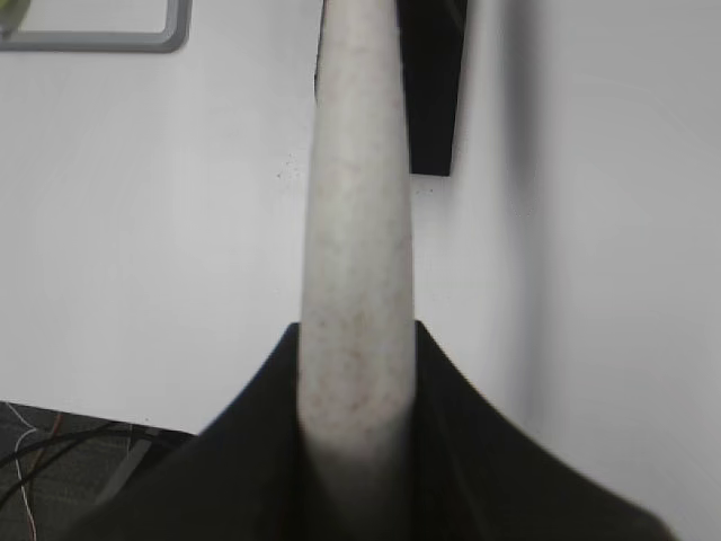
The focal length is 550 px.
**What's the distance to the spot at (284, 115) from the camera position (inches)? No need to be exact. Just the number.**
13

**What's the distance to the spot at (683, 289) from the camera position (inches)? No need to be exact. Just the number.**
11

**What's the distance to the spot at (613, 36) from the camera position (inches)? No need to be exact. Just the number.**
12

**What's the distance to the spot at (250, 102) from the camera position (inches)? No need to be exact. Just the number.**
13

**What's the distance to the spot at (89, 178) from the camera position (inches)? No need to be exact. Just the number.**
14

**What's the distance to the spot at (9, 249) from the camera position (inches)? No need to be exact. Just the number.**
14

